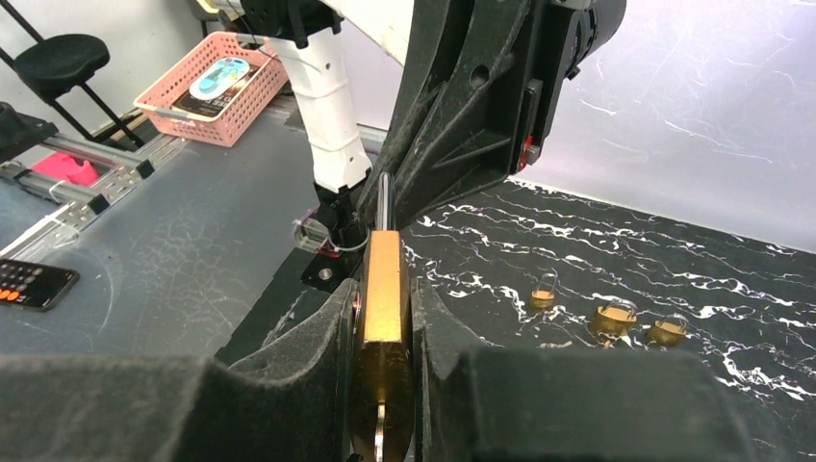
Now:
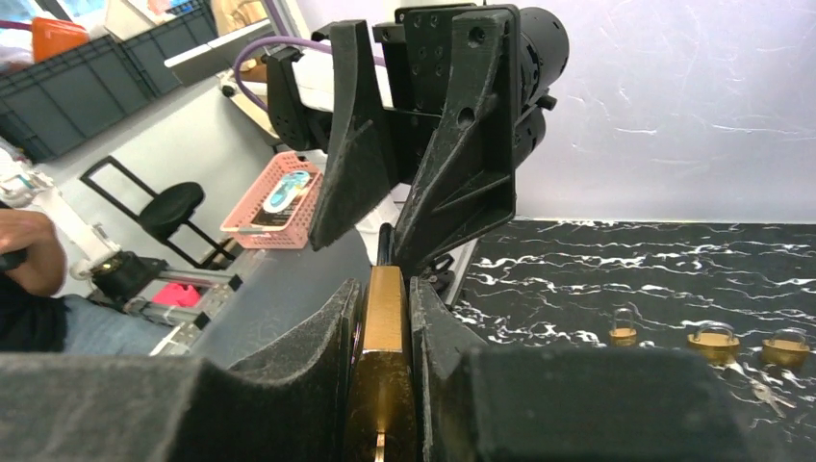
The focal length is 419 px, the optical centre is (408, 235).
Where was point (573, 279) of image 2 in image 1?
[506, 237]
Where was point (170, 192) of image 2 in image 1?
[63, 41]
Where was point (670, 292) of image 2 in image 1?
[588, 265]
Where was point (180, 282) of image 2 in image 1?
[72, 154]
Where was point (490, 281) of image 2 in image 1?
[427, 223]
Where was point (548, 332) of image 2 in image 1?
[475, 282]
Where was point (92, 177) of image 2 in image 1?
out of view
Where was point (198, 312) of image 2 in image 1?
[95, 194]
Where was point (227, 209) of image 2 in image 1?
[138, 81]
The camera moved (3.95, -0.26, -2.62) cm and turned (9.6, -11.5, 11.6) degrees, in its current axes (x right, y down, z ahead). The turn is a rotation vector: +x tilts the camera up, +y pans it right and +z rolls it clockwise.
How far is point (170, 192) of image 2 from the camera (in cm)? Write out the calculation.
Same point in image 1: (63, 41)
Lens distortion: small
With the camera's turn undone = (63, 41) rotated by (-9.6, 11.5, -11.6) degrees = (177, 191)
Disparity in x = 177 - 170 = 7 px, too small to triangulate
Estimated depth ≈ 191.3 cm
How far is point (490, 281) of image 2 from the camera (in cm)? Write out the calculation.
Same point in image 1: (427, 223)
Lens distortion: small
With the camera's turn undone = (427, 223) rotated by (-9.6, 11.5, -11.6) degrees = (518, 282)
Disparity in x = 518 - 490 = 28 px
Pixels from centre = 518 - 408 = 110 px
Depth = (focal length * move right - pixels from centre * move ahead) / disparity = (419 * 3.95 - 110 * (-2.62)) / 28 = (1655.05 - (-288.2)) / 28 = 1943.25 / 28 = 69.4 cm
